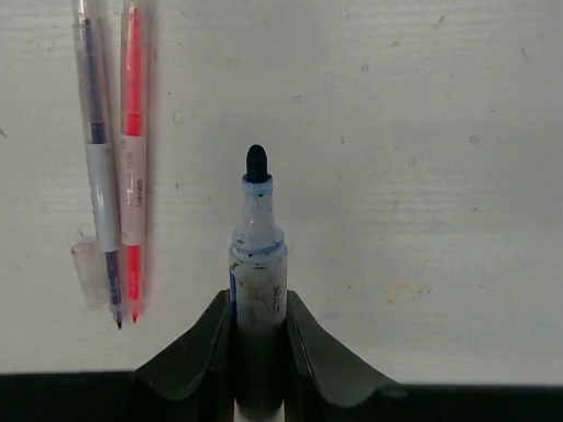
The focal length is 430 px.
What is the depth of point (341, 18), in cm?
15.3
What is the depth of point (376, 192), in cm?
17.7
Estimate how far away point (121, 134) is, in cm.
16.9
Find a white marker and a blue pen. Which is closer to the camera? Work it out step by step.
White marker: pixel (257, 250), depth ~ 9.9 cm
Blue pen: pixel (86, 4), depth ~ 15.7 cm
Depths: 9.9 < 15.7
Closer: white marker
